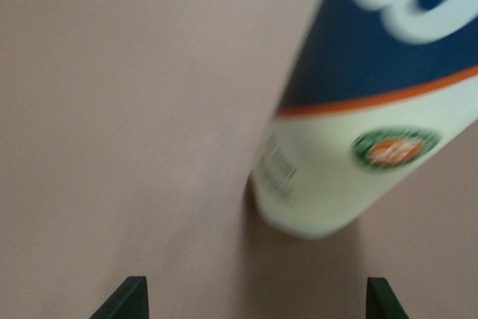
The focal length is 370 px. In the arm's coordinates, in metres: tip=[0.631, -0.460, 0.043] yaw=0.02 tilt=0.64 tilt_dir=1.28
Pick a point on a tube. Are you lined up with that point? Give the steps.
Tube: at (401, 105)
Going straight down, the gripper lands at: (244, 311)
Error right in the image ≈ 0.030 m
Error up in the image ≈ 0.042 m
Image right, in the arm's axes = (cos(yaw), sin(yaw)) = (cos(0.02), sin(0.02)) = (1.000, 0.020)
Image up, in the arm's axes = (-sin(yaw), cos(yaw)) = (-0.020, 1.000)
Move = error right * image right + error up * image up = 0.030 * (1.000, 0.020) + 0.042 * (-0.020, 1.000) = (0.029, 0.043) m
Target = tip + move = (0.631, -0.460) + (0.029, 0.043) = (0.660, -0.417) m
Distance to move = sqrt(0.029^2 + 0.043^2) = 0.052 m
Lined up (within 0.02 m)? 0.052 >= 0.02, so no
